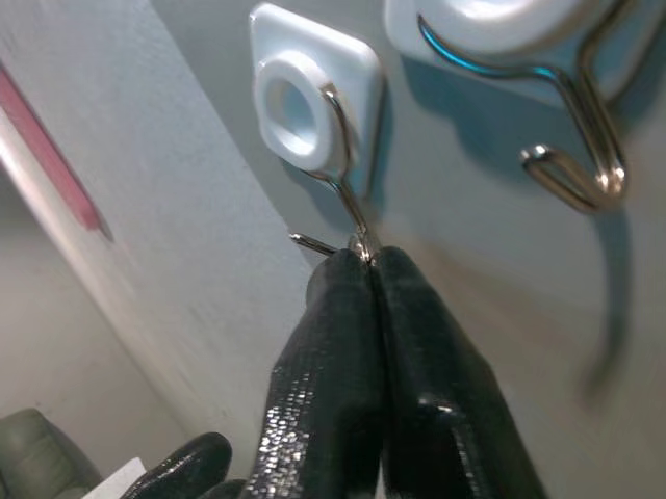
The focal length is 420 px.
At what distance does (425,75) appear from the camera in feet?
0.264

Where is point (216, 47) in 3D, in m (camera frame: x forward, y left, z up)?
(0.129, 0.036, 0.061)

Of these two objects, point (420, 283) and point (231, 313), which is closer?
point (420, 283)

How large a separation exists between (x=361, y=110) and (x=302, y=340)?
0.053 meters

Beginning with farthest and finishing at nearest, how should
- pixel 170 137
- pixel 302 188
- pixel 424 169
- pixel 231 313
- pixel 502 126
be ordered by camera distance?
pixel 231 313
pixel 170 137
pixel 302 188
pixel 424 169
pixel 502 126

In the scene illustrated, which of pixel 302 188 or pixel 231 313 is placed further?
pixel 231 313

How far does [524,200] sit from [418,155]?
2.5 cm

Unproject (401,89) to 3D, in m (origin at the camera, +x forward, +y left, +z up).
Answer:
(0.087, -0.014, 0.032)

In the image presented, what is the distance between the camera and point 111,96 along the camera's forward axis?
232 millimetres

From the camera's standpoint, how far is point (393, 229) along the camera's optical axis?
0.363ft

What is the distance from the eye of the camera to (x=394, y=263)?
0.093 m

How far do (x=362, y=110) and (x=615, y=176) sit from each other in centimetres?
5.0

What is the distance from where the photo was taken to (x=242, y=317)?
26.3cm

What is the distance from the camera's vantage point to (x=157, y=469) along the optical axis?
15.2 centimetres

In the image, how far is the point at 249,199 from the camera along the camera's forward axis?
0.553ft

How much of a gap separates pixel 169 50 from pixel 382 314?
136 millimetres

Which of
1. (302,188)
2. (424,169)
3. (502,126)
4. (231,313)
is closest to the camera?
(502,126)

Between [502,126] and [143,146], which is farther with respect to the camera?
[143,146]

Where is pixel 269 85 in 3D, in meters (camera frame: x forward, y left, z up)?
(0.106, 0.016, 0.040)

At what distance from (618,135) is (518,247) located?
0.100 feet

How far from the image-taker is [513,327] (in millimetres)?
99

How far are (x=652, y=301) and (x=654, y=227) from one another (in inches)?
0.63

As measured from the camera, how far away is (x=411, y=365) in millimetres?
61
